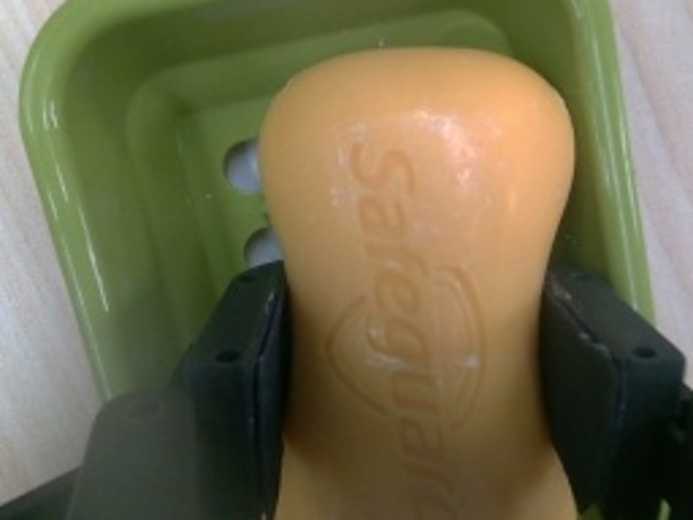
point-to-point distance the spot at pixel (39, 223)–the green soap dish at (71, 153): 4.2 cm
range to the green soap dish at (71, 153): 9.0 cm
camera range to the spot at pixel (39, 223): 12.4 cm
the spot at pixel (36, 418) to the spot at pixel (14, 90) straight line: 7.0 cm
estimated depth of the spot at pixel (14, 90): 12.2 cm
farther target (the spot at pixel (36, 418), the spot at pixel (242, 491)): the spot at pixel (36, 418)
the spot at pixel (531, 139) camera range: 7.7 cm
